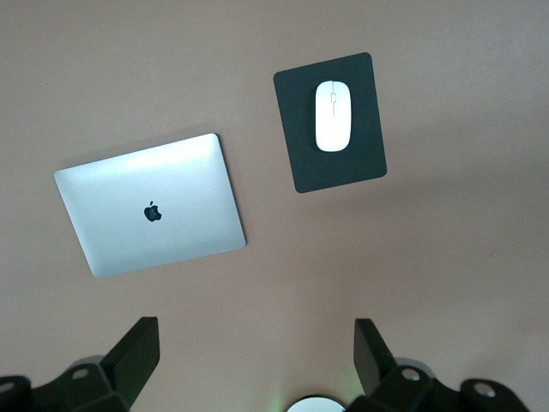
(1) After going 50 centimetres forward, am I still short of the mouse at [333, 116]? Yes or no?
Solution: no
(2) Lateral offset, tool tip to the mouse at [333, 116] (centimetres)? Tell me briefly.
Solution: About 10.0 centimetres right, I think.
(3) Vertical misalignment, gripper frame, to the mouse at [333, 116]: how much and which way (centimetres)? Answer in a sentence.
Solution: Shift 18.0 centimetres up to line up.
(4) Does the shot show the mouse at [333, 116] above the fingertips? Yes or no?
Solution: Yes.
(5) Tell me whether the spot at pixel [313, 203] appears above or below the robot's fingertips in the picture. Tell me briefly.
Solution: The spot at pixel [313, 203] appears above the robot's fingertips in the picture.
